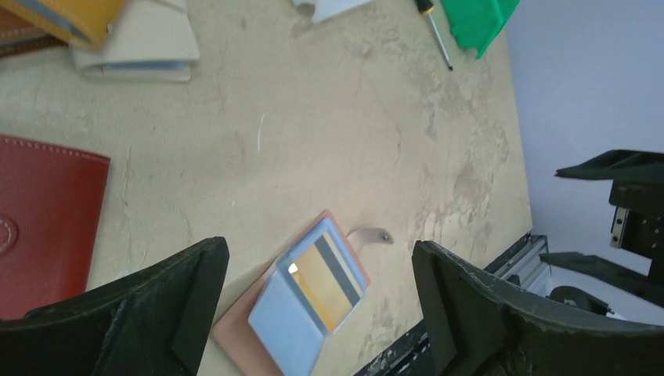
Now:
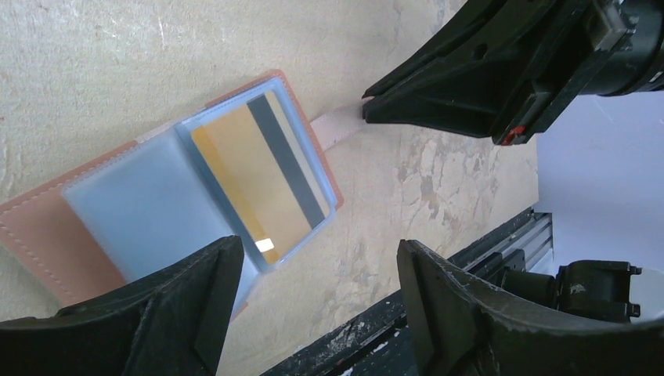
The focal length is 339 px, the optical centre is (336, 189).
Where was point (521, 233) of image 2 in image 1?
[519, 256]
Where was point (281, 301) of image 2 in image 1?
[339, 347]
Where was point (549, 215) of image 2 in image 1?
[544, 237]
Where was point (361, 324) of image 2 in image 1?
[390, 352]
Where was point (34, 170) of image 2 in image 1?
[224, 302]
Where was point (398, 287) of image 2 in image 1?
[415, 322]
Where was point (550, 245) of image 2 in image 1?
[546, 263]
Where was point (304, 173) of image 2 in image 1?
[348, 271]
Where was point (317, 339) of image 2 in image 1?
[362, 367]
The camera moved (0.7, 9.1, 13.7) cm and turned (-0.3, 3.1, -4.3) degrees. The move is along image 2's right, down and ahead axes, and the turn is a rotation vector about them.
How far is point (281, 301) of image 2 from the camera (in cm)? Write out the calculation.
Match in image 1: (339, 347)
Lens distortion: small
Corrected for the turn = (339, 347) rotated by (0.3, -3.1, 4.3) degrees = (309, 344)
Disparity in y = 344 - 301 = 43 px
Pixels from centre = 344 - 189 = 155 px
Depth = (focal length * move down - pixels from centre * move ahead) / disparity = (339 * 9.1 - 155 * 13.7) / 43 = (3084.9 - 2123.5) / 43 = 961.4 / 43 = 22.4 cm
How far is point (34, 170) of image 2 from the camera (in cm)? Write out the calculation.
Match in image 1: (224, 302)
Lens distortion: small
Corrected for the turn = (224, 302) rotated by (0.3, -3.1, 4.3) degrees = (195, 293)
Disparity in x = 195 - 34 = 161 px
Pixels from centre = 195 - 336 = -141 px
Depth = (focal length * move right - pixels from centre * move ahead) / disparity = (339 * 0.7 - (-141) * 13.7) / 161 = (237.3 - (-1931.7)) / 161 = 2169 / 161 = 13.5 cm
